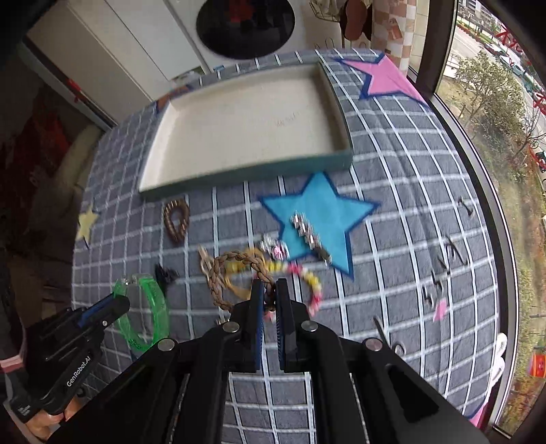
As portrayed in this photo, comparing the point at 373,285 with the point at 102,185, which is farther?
the point at 102,185

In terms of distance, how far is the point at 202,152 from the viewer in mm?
290

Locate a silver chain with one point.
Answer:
(307, 232)

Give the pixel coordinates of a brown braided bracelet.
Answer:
[235,263]

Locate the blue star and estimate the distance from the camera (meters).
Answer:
[328,212], 0.225 meters

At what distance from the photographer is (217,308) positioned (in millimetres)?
224

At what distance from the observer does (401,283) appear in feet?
0.605

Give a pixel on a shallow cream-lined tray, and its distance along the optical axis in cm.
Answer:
(239,174), 24.6 cm

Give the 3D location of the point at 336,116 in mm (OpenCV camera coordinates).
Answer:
(97, -164, 251)

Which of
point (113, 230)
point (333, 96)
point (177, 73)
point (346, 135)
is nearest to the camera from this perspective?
point (346, 135)

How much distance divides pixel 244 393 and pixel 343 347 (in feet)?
0.640

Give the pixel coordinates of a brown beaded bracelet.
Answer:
(176, 219)

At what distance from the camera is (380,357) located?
55mm

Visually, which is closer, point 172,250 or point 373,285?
point 373,285

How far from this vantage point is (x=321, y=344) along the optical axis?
0.209 feet

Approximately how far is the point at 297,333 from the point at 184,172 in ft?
0.932

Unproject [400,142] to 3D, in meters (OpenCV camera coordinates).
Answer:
(0.181, -0.122, 0.224)

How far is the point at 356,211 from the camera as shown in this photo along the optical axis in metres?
0.217

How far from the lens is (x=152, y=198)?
0.960ft

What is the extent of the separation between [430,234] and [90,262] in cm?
55.6

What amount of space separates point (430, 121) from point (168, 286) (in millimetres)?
459

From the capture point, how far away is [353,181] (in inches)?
8.93
